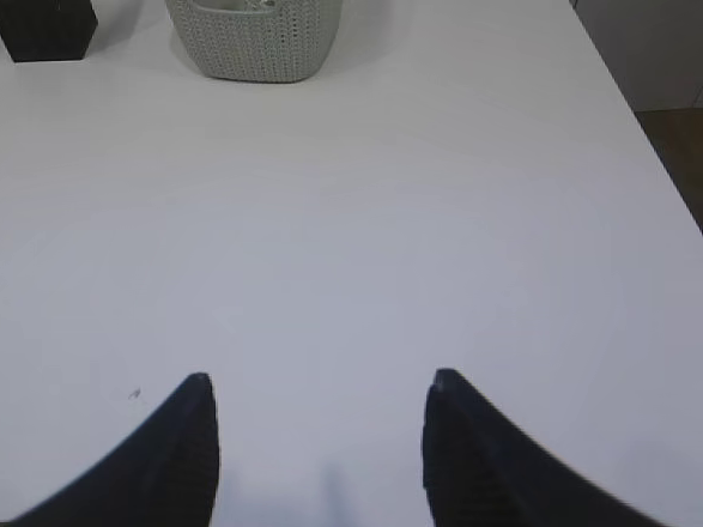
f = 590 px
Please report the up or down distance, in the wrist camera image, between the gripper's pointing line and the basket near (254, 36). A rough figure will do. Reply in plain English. In the eye-in-hand camera, the up/down gap between the gripper's aim and the basket near (254, 36) is 42 mm up.
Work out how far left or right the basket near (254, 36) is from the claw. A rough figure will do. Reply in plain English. Relative to the jaws, the side-to-side position of the basket near (254, 36) is 44 mm left.
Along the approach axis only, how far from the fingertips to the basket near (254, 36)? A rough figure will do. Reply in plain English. The remaining forward travel before the fingers are even with the basket near (254, 36) is 441 mm.
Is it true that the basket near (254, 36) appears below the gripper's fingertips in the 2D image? No.
